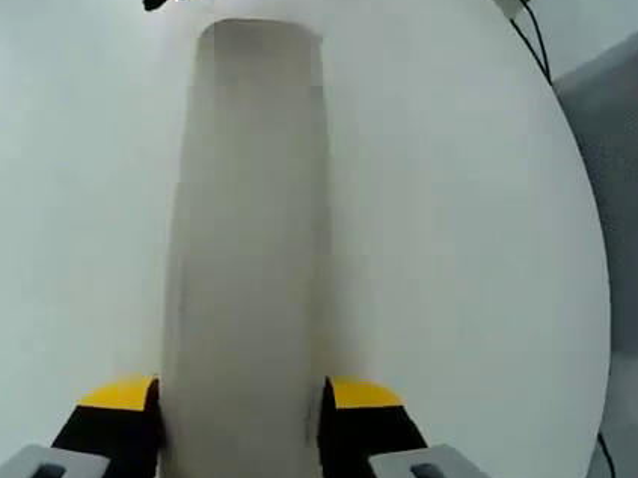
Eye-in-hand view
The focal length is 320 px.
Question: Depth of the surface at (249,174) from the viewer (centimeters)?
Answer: About 10.3 centimeters

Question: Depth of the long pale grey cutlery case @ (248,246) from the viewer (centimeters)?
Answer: About 9.8 centimeters

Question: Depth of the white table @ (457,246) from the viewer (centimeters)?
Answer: About 15.5 centimeters

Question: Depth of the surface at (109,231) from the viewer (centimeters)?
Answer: About 11.7 centimeters

